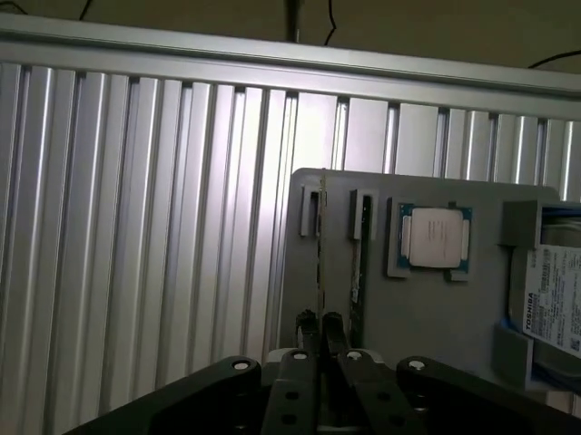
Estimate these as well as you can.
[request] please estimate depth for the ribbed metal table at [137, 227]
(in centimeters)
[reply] 26.8 centimeters
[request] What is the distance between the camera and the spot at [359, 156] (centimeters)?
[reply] 27.2 centimeters
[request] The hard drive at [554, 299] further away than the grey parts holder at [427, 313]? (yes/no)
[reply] No
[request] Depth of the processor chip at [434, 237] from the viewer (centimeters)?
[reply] 25.1 centimeters
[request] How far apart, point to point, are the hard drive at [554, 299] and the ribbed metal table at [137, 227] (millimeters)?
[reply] 284 millimeters
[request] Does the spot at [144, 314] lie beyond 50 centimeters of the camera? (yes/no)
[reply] No
